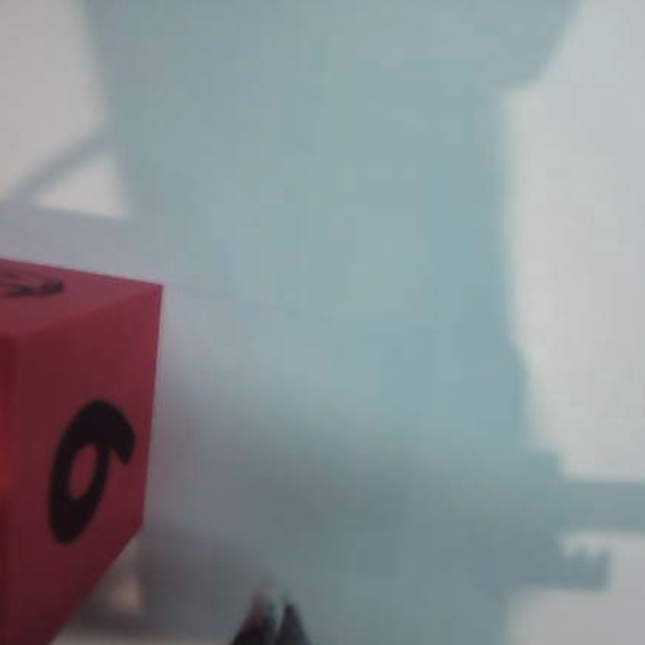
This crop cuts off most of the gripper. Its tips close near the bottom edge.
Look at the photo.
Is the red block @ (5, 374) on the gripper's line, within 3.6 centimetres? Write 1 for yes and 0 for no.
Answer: 0
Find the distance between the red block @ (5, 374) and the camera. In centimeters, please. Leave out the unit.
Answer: 8.3
